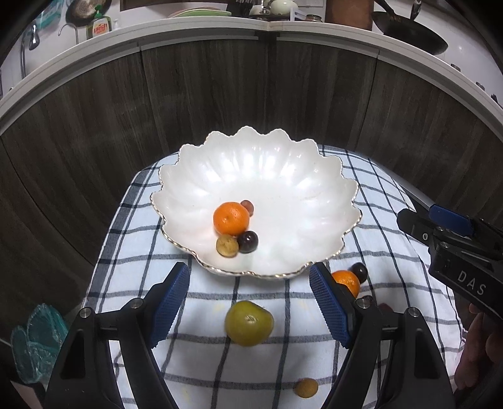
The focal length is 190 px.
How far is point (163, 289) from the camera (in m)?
0.082
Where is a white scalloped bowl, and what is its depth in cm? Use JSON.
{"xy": [283, 176], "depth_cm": 33.9}
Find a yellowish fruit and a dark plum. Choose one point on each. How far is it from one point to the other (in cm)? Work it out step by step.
Yellowish fruit: pixel (226, 245), depth: about 21.6 cm
Dark plum: pixel (248, 241), depth: about 22.8 cm
Difference across the image: about 2.4 cm
Depth difference = 22.8 - 21.6 = 1.2 cm
Distance = sqrt(difference across the image^2 + depth difference^2) = sqrt(2.4^2 + 1.2^2) = 2.7 cm
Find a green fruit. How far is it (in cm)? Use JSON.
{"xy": [248, 322], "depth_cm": 15.2}
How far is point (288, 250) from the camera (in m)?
0.241
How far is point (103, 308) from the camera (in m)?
0.180
